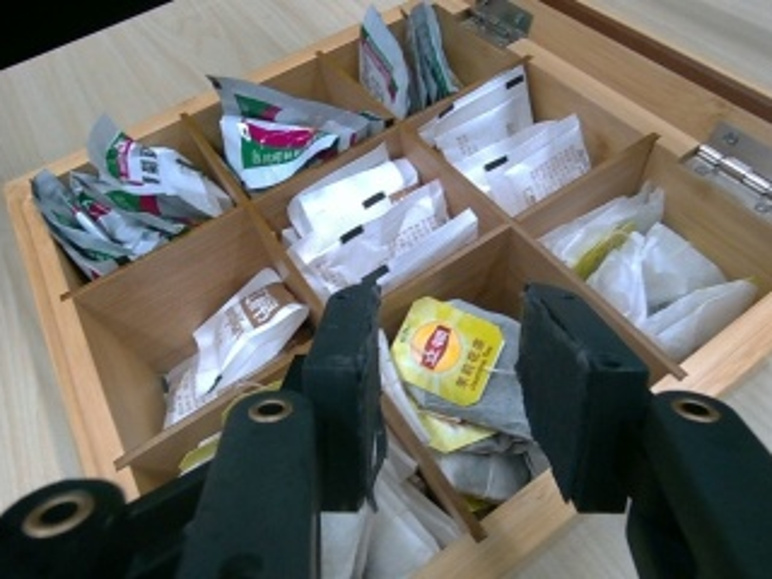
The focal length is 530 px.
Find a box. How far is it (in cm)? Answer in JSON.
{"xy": [121, 319], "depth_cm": 19.7}
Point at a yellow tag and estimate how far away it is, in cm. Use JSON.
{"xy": [445, 348], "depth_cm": 16.7}
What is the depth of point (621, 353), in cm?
7.2
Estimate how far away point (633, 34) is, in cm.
20.6
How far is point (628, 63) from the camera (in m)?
0.21
